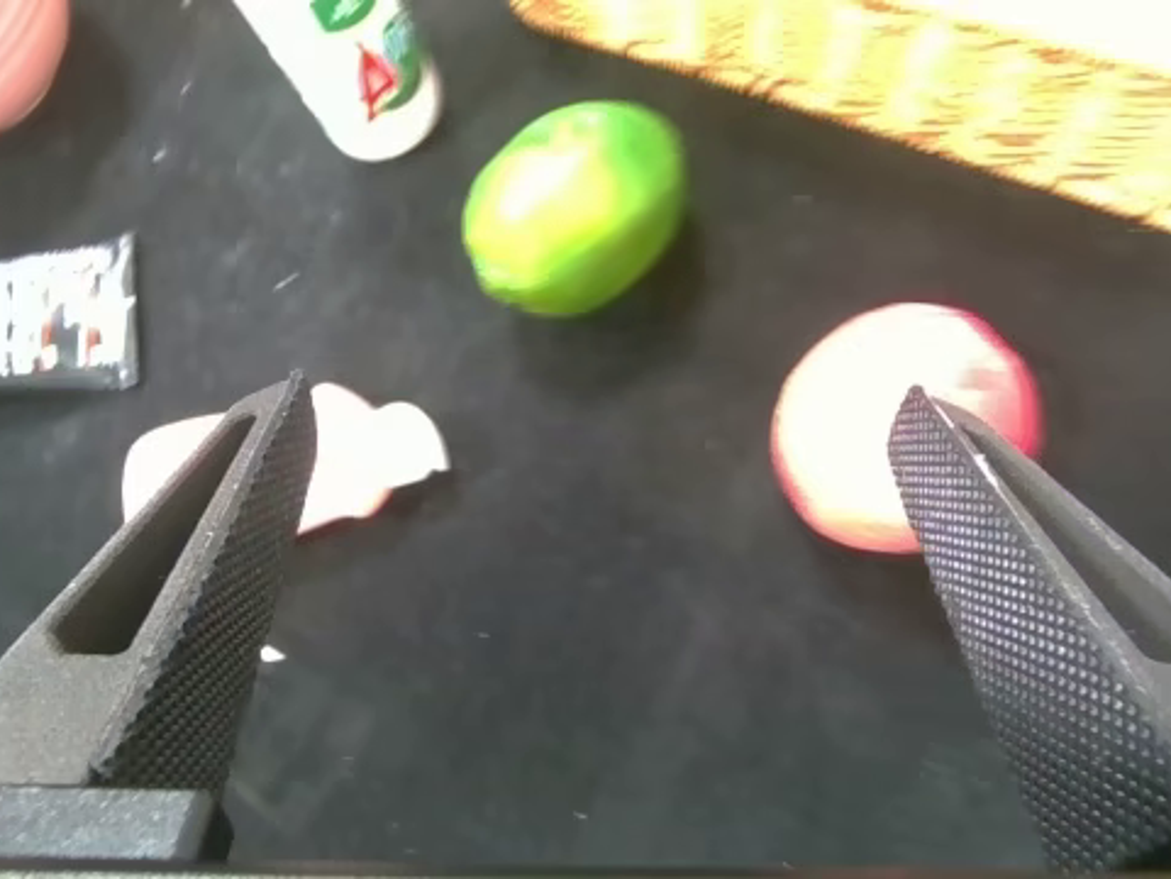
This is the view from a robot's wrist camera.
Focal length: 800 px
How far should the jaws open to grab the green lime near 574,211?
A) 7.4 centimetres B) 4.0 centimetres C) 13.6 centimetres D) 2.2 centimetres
A
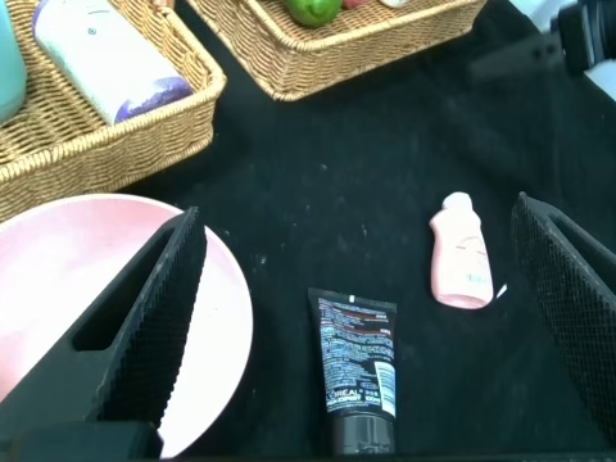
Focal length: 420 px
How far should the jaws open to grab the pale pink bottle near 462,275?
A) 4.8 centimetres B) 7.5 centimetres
A
